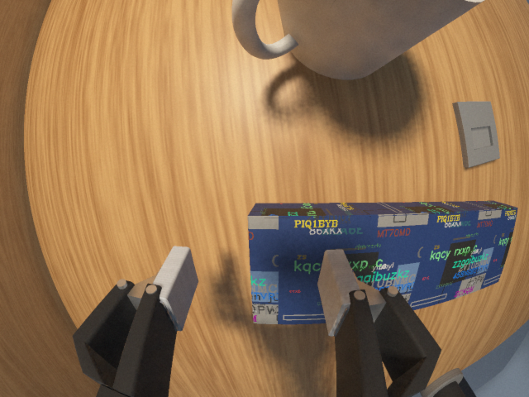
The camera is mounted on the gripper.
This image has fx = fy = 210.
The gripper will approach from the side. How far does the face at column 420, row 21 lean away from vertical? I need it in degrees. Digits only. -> 3
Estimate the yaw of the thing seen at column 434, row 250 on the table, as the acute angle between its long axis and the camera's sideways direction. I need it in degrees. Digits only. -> 1
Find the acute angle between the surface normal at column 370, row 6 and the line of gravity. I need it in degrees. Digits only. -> 87
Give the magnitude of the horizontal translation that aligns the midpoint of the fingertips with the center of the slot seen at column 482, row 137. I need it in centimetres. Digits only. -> 22.4
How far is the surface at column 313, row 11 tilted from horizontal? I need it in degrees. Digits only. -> 86
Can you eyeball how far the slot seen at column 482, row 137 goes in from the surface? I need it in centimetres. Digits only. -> 0.4
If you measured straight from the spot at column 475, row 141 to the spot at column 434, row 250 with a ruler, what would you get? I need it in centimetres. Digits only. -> 12.0
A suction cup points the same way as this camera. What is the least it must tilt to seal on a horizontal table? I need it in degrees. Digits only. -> 11
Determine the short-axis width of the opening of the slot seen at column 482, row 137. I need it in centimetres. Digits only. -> 2.0
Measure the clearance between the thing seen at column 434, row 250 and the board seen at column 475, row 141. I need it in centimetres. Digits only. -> 3.2
